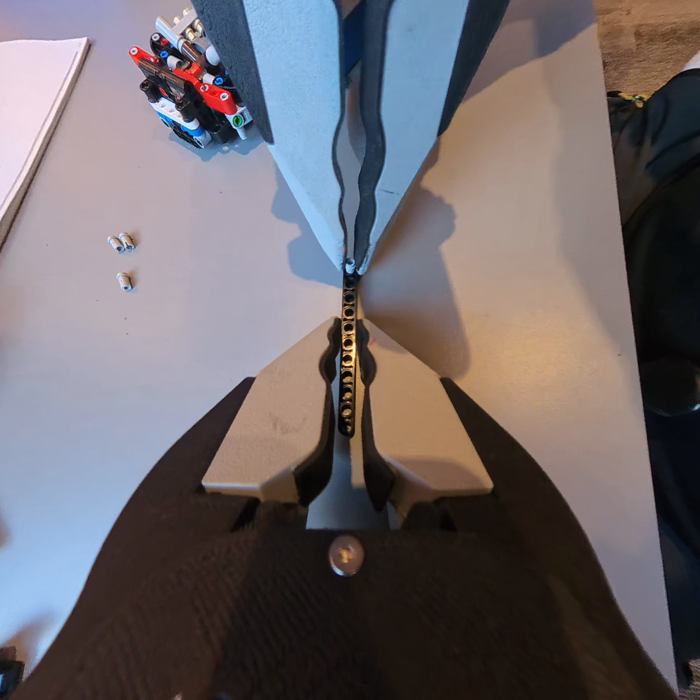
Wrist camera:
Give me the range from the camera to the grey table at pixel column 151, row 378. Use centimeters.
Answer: The depth is 16.0 centimeters.
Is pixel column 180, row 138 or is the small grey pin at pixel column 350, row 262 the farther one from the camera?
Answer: My answer is pixel column 180, row 138.
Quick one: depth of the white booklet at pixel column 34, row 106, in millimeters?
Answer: Its depth is about 218 millimeters.
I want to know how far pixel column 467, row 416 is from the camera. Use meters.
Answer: 0.082 meters, roughly.
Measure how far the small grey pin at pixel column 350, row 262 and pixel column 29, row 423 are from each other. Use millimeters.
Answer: Estimated: 196 millimeters.
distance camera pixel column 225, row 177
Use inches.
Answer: Close to 7.4 inches.
